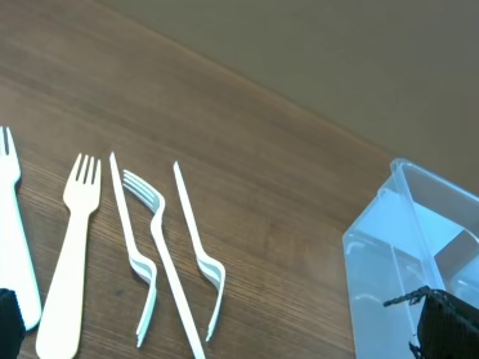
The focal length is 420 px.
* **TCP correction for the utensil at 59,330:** Left: 91 mm; down: 116 mm.
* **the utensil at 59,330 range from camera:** 234 mm.
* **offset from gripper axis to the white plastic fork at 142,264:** Left: 55 mm; down: 118 mm.
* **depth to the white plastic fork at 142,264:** 288 mm.
